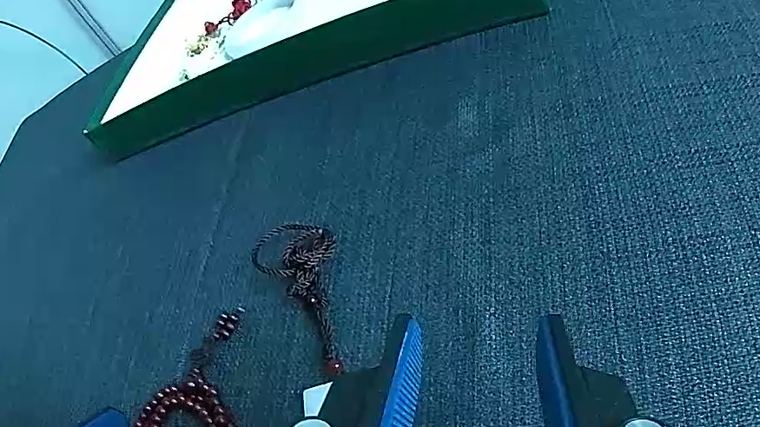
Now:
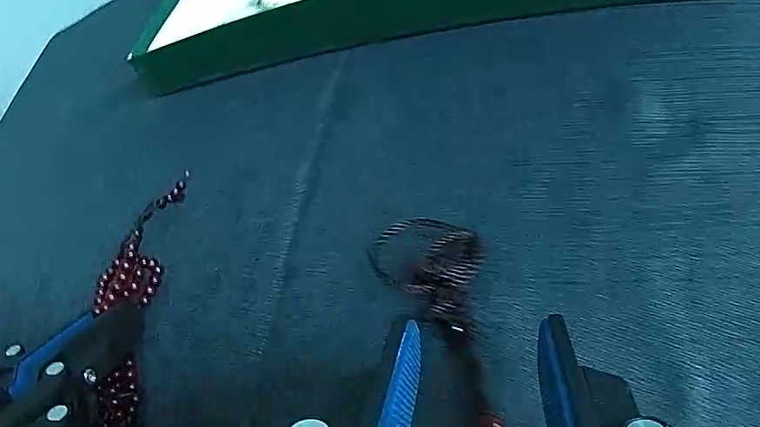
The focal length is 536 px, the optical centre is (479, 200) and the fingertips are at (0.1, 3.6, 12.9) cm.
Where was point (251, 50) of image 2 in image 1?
[180, 115]
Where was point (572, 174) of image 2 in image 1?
[405, 180]
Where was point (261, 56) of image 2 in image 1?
[189, 120]
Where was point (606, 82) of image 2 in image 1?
[437, 102]
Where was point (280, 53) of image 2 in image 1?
[203, 115]
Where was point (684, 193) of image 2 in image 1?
[485, 180]
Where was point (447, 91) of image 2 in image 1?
[325, 130]
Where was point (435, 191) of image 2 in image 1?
[311, 211]
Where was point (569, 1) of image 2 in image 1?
[420, 40]
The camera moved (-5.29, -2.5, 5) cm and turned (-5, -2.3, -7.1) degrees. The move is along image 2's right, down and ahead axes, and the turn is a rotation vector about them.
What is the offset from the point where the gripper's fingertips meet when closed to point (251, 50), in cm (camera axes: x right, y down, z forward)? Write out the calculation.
In image 1: (180, 115)
Lens distortion: too large to triangulate
Depth by eye ≈ 26.0 cm
Right of the camera ≈ -12.2 cm
Down from the camera ≈ -8.0 cm
Offset = (right, down, depth) - fingertips = (-12.2, -8.0, 26.0) - (0.1, 3.6, 12.9) = (-12.3, -11.6, 13.1) cm
If I closed now, would that point be between the fingertips? no
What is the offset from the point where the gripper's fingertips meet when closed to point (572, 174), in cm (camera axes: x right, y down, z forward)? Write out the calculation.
In image 1: (405, 180)
Lens distortion: small
Without the rotation = (405, 180) rotated by (5, 2.3, 7.1) degrees = (432, 125)
Shift in x = 432 - 572 = -140 px
Pixels from centre = 432 - 479 = -47 px
Depth = (focal length * move right - pixels from centre * move ahead) / shift = (536 * (-5.29) - (-47) * 5) / (-140) = (-2835.44 - (-235)) / (-140) = -2600.44 / (-140) = 18.6 cm
Right of the camera = (x - centre x) * depth / focal length = (572 - 479) * 18.6 / 536 = 3.2 cm
Down from the camera = (y - centre y) * depth / focal length = (174 - 200) * 18.6 / 536 = -0.9 cm
Offset = (right, down, depth) - fingertips = (3.2, -0.9, 18.6) - (0.1, 3.6, 12.9) = (3.1, -4.5, 5.7) cm
If I closed now, would that point be between the fingertips? no
